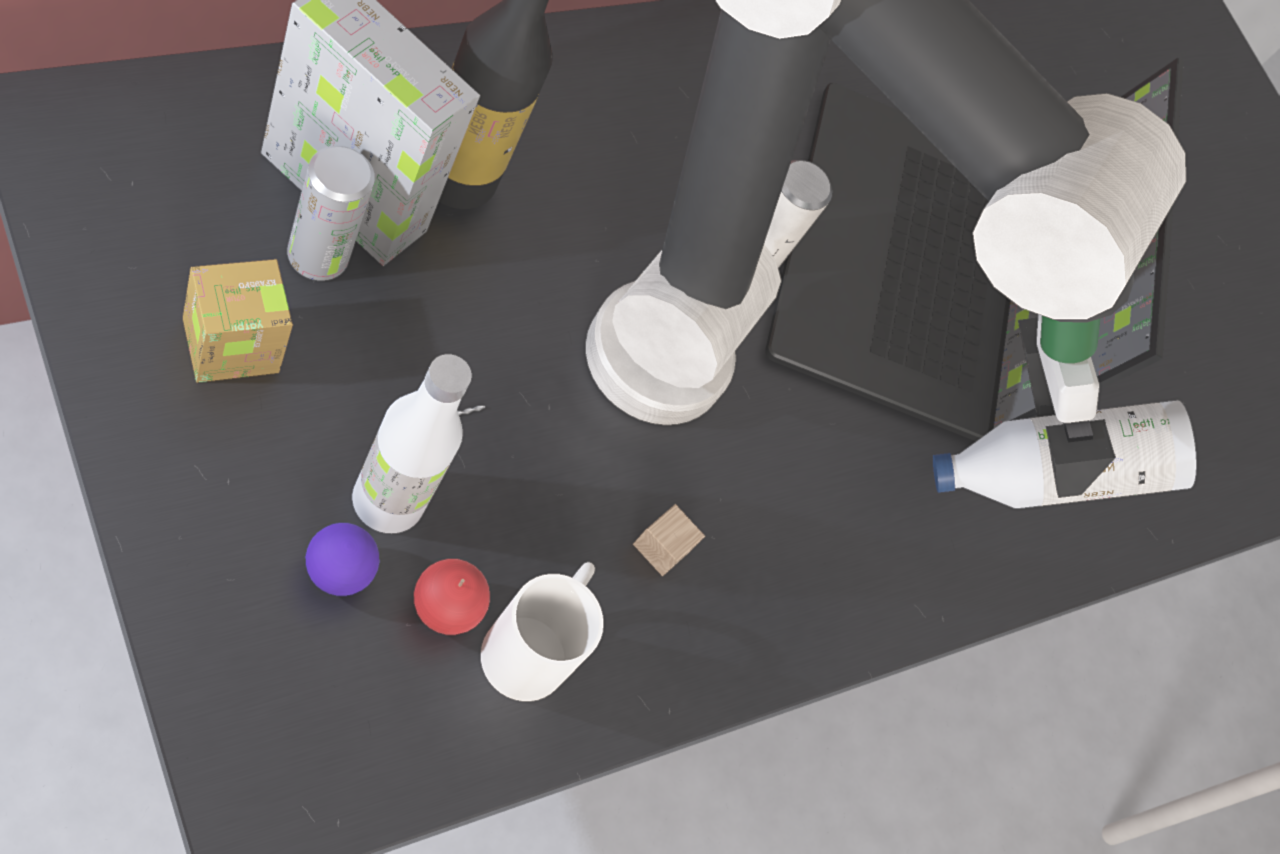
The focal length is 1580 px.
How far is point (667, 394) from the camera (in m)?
1.397
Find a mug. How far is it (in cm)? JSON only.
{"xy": [548, 630], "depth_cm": 129.9}
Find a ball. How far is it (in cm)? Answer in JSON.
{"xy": [342, 559], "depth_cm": 121.4}
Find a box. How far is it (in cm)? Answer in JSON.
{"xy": [236, 320], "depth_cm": 123.6}
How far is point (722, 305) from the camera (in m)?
1.302
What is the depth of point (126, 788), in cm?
178.5
